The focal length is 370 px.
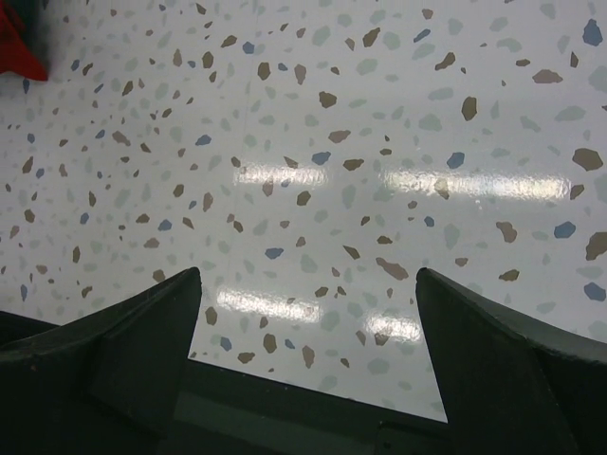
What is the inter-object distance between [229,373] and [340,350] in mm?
119

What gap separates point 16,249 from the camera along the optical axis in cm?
48.5

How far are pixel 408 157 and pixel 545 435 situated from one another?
0.28 metres

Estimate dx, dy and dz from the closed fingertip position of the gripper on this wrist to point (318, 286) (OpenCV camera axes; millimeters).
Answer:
(8, 32, 203)

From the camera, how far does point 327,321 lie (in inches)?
13.70

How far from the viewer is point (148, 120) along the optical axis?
424 mm

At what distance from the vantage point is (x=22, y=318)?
1.565ft

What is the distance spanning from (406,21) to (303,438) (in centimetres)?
39.6

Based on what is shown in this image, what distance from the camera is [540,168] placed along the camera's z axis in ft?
0.97

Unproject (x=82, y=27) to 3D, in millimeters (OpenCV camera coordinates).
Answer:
(-287, -259, 463)

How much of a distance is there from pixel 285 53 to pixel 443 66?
15.4cm

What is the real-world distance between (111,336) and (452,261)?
0.934 feet

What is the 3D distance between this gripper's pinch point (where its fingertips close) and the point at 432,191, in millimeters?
211

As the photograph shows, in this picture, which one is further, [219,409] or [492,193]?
[219,409]

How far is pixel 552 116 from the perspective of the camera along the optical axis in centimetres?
29.5

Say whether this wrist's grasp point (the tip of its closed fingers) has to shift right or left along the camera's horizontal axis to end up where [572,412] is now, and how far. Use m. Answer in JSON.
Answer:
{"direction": "right", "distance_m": 0.045}

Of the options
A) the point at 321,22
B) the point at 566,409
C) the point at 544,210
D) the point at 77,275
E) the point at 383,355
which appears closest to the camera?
the point at 566,409

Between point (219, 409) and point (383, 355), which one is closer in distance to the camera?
point (383, 355)

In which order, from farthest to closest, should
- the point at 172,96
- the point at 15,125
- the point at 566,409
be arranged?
the point at 15,125 > the point at 172,96 > the point at 566,409

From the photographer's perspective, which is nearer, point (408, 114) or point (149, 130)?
point (408, 114)

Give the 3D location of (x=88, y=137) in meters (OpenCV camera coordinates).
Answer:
(-0.273, -0.117, 0.453)

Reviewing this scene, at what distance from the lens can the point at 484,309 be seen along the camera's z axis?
0.10 m

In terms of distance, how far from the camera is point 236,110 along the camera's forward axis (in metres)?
0.39

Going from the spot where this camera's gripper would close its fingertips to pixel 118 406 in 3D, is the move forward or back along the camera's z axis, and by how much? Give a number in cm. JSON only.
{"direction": "back", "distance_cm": 6.4}

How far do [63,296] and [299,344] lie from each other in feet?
1.03

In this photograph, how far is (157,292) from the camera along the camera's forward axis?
0.11m

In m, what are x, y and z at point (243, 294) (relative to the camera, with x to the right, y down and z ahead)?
(-0.069, 0.062, 0.377)
